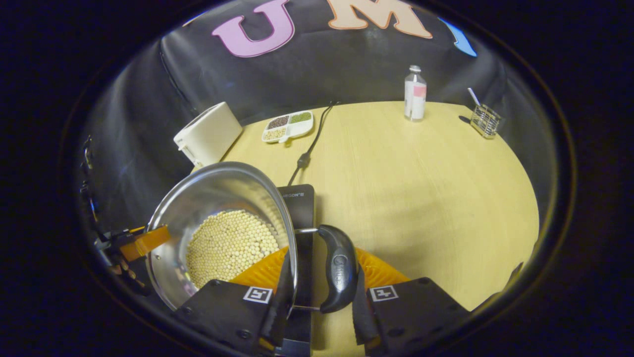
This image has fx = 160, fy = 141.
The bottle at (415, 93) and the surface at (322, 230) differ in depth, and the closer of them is the surface at (322, 230).
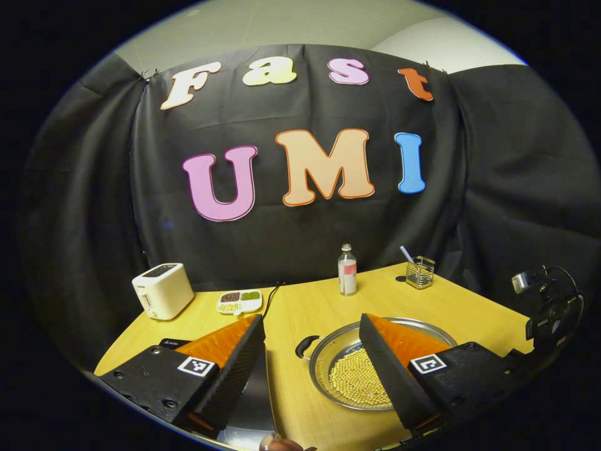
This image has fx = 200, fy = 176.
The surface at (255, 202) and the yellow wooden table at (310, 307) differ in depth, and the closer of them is the yellow wooden table at (310, 307).
